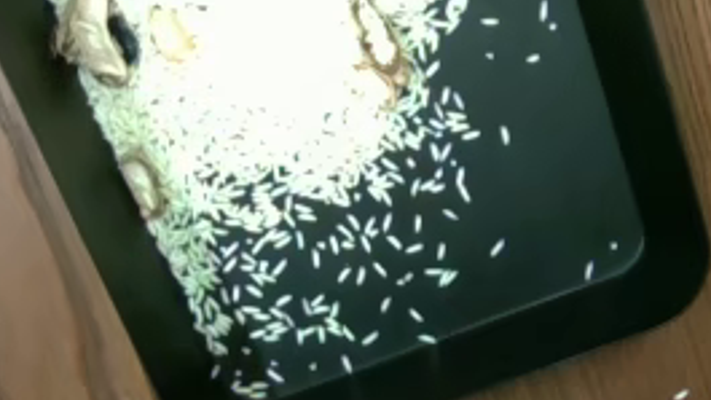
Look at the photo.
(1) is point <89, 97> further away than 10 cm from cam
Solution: Yes
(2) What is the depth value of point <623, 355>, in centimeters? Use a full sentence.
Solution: Along the camera's viewing axis, point <623, 355> is 32.4 cm out.
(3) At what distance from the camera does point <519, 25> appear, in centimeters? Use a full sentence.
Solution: The depth of point <519, 25> is 30.8 cm.
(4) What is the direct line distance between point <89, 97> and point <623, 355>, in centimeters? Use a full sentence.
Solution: A string stretched from point <89, 97> to point <623, 355> would measure 21.3 cm.
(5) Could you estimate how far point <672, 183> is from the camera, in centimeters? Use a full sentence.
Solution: From the lens, point <672, 183> is about 29.9 cm away.
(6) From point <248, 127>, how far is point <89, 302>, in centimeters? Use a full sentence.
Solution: The Euclidean distance from point <248, 127> to point <89, 302> measures 8.6 cm.
